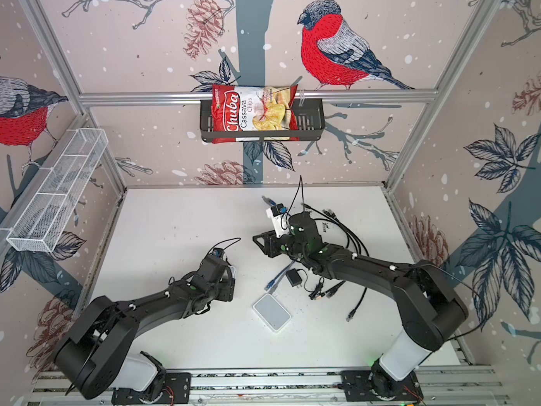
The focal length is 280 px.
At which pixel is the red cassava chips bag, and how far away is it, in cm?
(234, 107), 90.7 cm
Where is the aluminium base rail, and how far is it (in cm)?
(482, 386), 75.8 cm
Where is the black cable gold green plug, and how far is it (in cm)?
(326, 212), 114.2 cm
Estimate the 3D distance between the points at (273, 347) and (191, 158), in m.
0.778
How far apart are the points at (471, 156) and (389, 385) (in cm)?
67.8
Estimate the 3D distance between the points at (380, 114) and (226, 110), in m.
0.581
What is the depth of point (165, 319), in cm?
57.4
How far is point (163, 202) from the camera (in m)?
1.202
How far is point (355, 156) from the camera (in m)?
1.190
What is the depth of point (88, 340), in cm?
45.4
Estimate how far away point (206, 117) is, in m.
0.977
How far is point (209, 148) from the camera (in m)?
1.163
